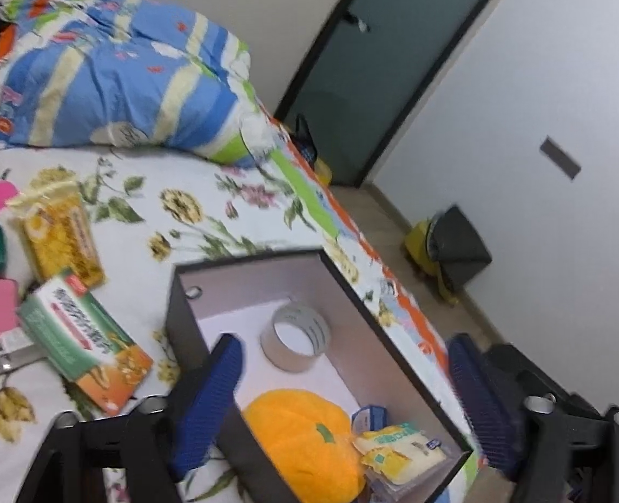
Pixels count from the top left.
Locate a bed and estimate the distance from the camera (cm).
(220, 215), 57.8 cm
Find an orange pumpkin plush. Give the pixel, then the depth in cm.
(304, 446), 26.1 cm
Estimate the real-world distance between the spot at pixel (542, 154) and the spot at pixel (337, 35).
Straight line: 121.3 cm.
